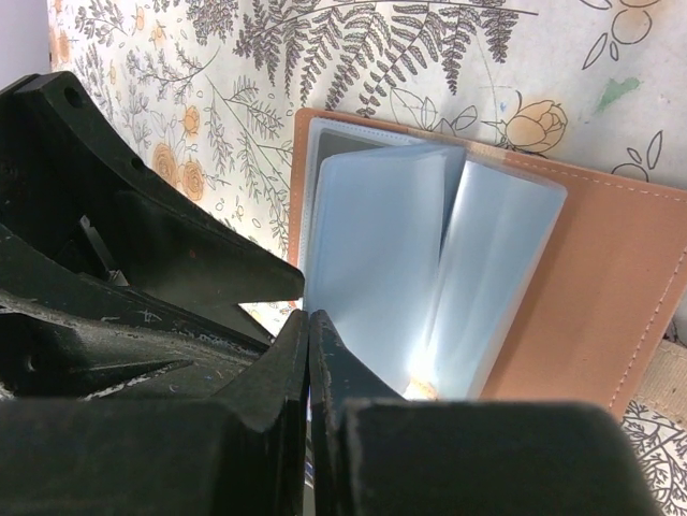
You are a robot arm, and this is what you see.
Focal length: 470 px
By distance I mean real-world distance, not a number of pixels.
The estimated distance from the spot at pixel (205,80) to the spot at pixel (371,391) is 9.9 inches.
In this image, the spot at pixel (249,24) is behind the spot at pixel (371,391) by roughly 6.2 inches.
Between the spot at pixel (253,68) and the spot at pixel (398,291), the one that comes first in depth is the spot at pixel (398,291).
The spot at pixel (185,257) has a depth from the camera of 7.1 inches.
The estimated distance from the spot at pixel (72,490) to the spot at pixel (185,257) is 6.2 inches.
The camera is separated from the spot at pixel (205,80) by 10.9 inches.
